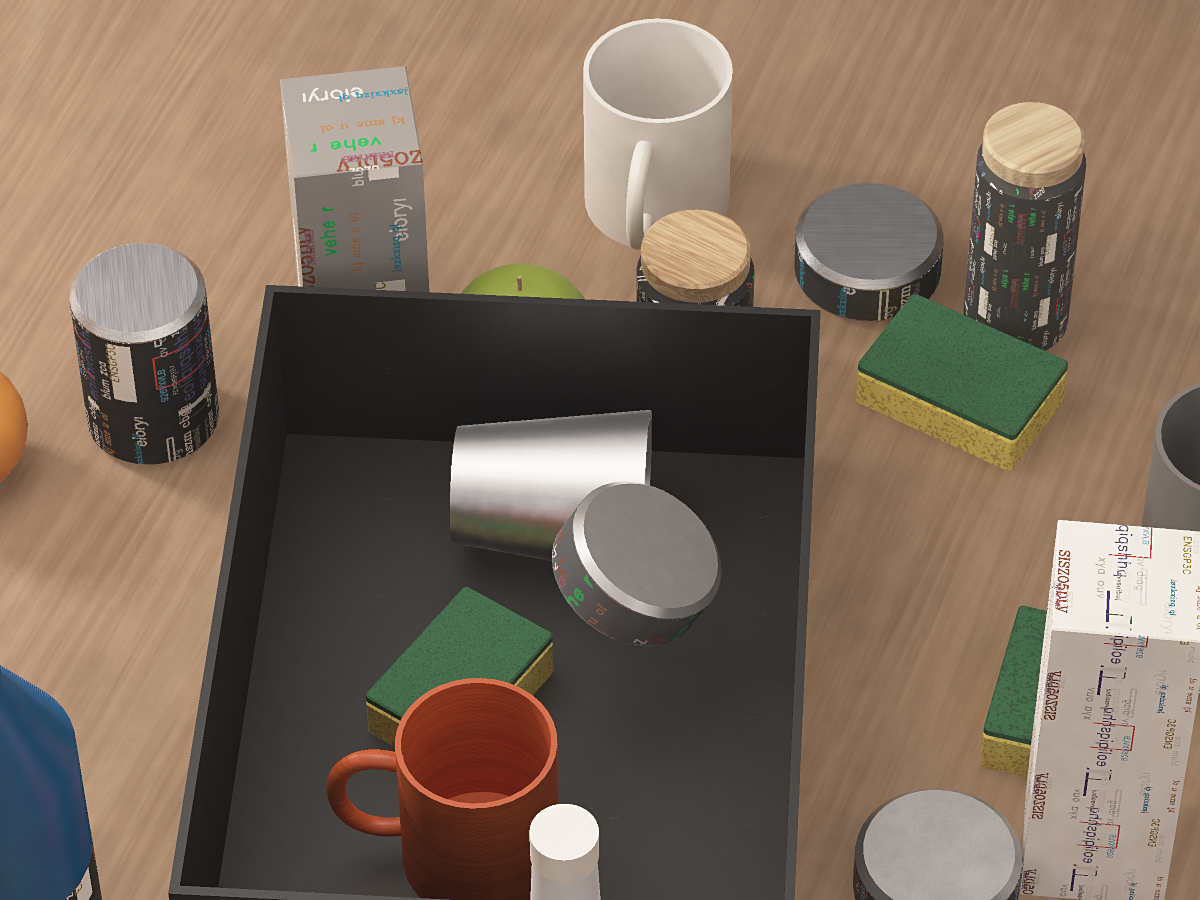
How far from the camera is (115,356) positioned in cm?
230.5

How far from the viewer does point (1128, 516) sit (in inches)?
92.49

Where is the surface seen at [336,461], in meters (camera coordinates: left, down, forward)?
(0.147, 0.006, 2.374)

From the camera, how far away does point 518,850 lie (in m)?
2.14

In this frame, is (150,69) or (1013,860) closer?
(1013,860)

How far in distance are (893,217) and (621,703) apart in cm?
36.4

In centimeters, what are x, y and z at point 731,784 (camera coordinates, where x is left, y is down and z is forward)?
(-6.9, 17.5, 222.7)

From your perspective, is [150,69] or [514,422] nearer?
[514,422]

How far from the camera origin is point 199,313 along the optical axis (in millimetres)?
2311

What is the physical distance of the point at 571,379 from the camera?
233.7 cm

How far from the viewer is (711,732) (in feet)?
7.38

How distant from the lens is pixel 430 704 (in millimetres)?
2149

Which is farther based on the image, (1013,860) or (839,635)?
(839,635)

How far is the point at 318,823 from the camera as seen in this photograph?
221.2 cm

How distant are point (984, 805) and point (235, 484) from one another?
0.42 metres

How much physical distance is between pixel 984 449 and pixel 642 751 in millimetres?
279

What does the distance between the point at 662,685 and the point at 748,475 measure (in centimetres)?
15.5
